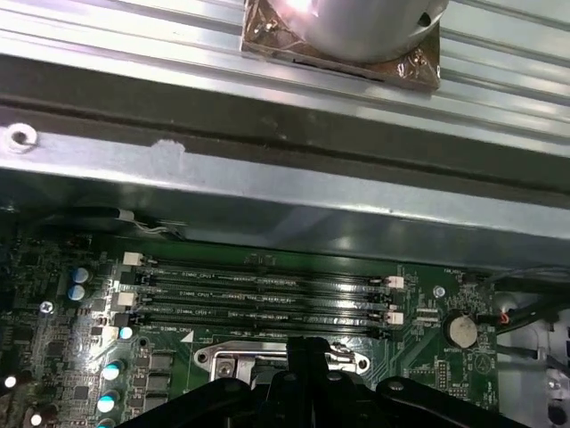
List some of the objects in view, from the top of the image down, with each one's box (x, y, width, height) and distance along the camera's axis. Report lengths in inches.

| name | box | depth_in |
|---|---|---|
| silver metal cylinder | [269, 0, 180, 62] | 9.5 |
| brown square plate | [241, 0, 199, 91] | 10.0 |
| metal server chassis | [0, 0, 570, 268] | 2.4 |
| green motherboard | [0, 232, 498, 196] | 7.3 |
| capacitor | [71, 267, 21, 17] | 7.1 |
| capacitor | [68, 284, 18, 17] | 7.1 |
| capacitor | [119, 326, 15, 14] | 7.1 |
| capacitor | [102, 360, 23, 21] | 7.0 |
| capacitor | [97, 390, 23, 23] | 6.8 |

